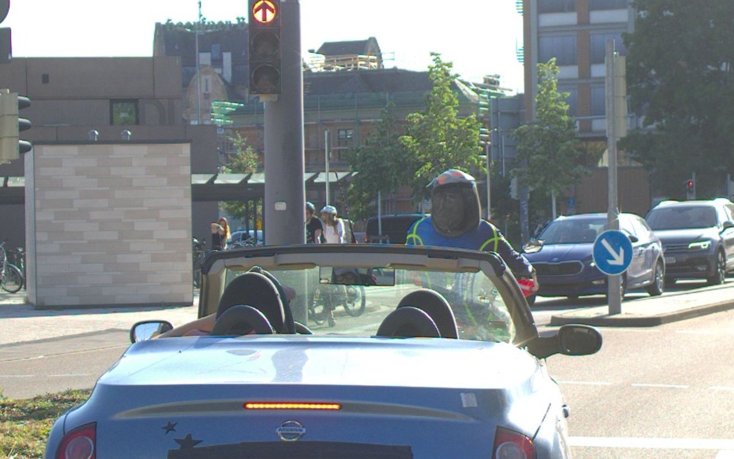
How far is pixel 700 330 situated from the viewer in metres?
24.8

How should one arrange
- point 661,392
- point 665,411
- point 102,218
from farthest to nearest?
point 102,218 → point 661,392 → point 665,411

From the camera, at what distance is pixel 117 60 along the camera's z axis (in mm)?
72304

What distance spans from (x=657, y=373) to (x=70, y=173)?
57.3 ft

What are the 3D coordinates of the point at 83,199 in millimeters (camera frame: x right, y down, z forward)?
(-4876, -513, 34460)

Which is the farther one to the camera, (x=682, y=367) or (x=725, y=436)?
(x=682, y=367)

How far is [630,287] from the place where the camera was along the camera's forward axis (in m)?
32.0

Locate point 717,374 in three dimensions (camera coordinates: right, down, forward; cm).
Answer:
(332, 136, 1895)

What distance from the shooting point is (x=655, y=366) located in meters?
19.7

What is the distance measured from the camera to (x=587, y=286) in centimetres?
3209

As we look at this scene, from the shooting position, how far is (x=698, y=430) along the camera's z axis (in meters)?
14.2

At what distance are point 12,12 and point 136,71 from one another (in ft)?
157

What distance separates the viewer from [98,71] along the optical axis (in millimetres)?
72131

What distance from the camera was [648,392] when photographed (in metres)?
17.1

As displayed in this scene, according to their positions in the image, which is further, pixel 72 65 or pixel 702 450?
pixel 72 65

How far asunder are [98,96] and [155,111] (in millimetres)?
2157

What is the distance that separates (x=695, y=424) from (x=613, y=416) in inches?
28.7

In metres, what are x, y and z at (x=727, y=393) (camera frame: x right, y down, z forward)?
(3.07, 1.38, 17.06)

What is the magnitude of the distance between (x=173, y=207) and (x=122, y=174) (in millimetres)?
1057

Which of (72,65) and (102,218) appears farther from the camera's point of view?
(72,65)

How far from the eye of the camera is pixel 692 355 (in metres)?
21.2

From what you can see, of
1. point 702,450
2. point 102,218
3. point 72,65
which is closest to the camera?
point 702,450

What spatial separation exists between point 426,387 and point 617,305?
22.6 metres
